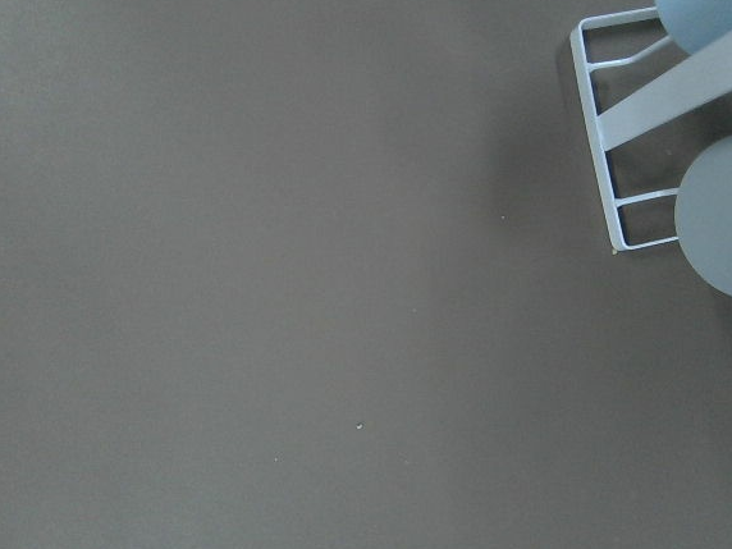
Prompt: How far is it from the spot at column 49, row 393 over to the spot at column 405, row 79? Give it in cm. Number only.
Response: 27.0

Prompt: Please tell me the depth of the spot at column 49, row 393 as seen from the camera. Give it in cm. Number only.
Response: 33.6

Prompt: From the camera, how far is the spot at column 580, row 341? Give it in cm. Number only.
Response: 34.2

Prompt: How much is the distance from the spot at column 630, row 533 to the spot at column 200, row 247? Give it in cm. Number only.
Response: 29.7

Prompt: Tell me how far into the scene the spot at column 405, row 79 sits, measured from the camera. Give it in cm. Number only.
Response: 34.2

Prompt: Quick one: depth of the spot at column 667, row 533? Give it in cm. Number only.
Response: 34.2

